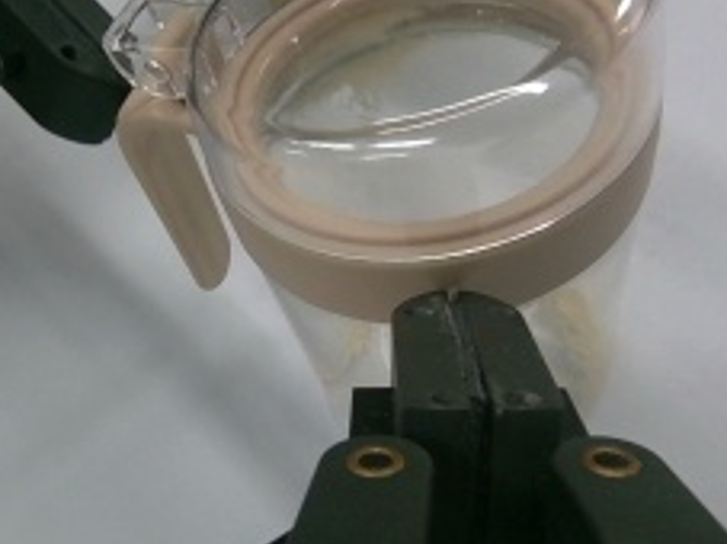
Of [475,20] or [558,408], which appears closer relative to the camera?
[558,408]

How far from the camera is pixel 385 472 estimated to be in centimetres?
6.7

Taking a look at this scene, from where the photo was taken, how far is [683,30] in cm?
25.3

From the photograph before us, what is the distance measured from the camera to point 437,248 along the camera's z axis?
102mm

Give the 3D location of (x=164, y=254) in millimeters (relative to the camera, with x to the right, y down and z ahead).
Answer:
(-67, -6, 240)

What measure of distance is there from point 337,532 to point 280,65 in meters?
0.089

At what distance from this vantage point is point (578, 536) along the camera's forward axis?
0.203ft

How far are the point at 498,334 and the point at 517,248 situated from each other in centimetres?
1.8

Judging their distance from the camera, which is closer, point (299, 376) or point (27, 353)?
point (299, 376)

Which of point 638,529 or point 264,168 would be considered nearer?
point 638,529

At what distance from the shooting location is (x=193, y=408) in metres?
0.201

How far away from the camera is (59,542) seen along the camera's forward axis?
0.185m

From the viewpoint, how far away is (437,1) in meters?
0.130

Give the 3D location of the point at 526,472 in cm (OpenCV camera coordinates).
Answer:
(1.8, 2.2, 7.5)

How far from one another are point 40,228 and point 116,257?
3.9 cm

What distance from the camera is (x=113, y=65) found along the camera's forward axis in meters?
0.147

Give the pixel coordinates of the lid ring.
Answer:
(440, 260)

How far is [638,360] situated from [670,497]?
12.5 cm
